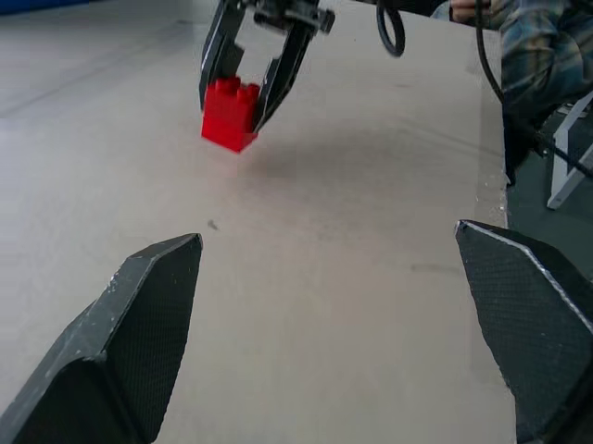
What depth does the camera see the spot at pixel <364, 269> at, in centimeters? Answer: I'd estimate 20.0 centimeters.
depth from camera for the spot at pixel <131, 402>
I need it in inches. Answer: I'd estimate 2.5 inches.
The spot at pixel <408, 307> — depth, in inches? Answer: Its depth is about 7.2 inches.
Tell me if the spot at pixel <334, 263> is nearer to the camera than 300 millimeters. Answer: yes
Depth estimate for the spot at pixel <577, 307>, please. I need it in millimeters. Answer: Roughly 60 millimeters.
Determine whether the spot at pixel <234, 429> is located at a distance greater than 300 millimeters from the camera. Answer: no
